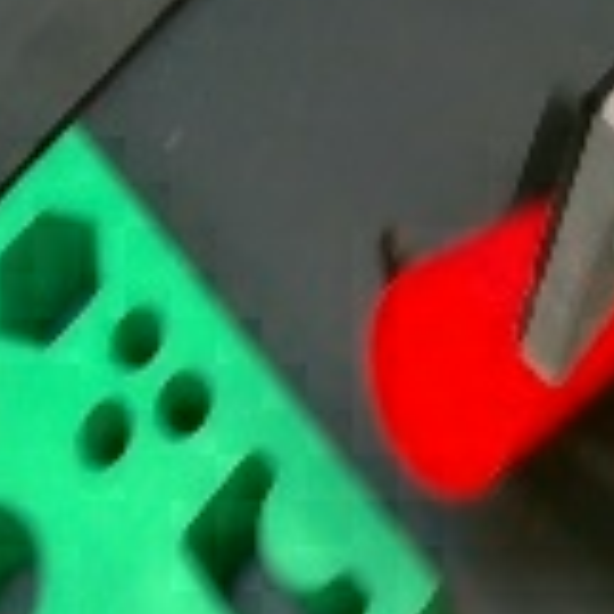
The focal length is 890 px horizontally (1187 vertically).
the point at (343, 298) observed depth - 15.7 inches.
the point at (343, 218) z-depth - 16.4 inches.
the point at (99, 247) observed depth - 14.8 inches.
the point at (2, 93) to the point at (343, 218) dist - 7.3 inches.
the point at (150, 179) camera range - 17.7 inches.
